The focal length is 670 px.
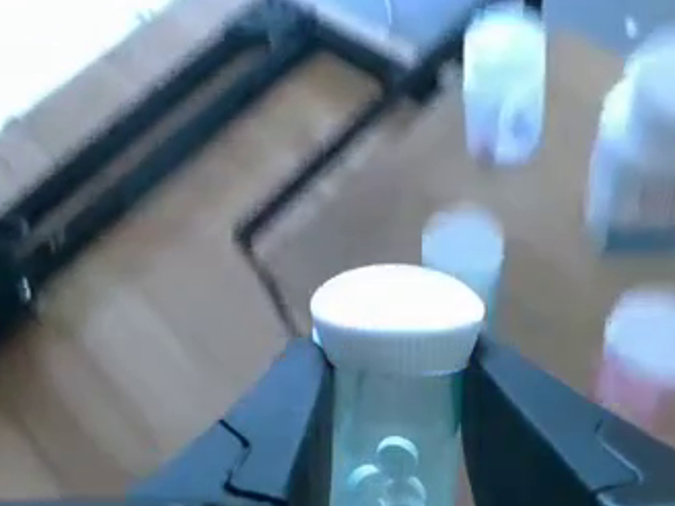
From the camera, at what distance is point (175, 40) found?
602 millimetres

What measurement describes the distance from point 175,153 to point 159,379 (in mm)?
189

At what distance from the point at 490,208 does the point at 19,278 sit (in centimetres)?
35.2

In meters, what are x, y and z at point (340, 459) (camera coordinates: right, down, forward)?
(0.000, 0.032, 0.103)

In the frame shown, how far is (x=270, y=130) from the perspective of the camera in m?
0.54

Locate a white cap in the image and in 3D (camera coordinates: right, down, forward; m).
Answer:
(398, 321), at (0.009, 0.010, 0.097)

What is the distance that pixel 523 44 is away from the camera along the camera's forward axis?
0.838 ft

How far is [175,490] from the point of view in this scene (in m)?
0.06

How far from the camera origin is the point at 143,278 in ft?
1.59

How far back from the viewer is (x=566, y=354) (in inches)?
9.87

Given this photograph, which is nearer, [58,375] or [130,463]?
[130,463]

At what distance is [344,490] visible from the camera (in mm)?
104

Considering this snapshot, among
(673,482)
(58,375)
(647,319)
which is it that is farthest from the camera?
(58,375)

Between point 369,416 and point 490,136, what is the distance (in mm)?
209

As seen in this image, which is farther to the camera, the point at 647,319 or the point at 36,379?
the point at 36,379

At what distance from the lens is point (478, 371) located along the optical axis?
0.297 feet

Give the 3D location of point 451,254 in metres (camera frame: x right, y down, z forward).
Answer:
(0.037, 0.000, 0.215)

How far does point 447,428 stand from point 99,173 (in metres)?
0.49
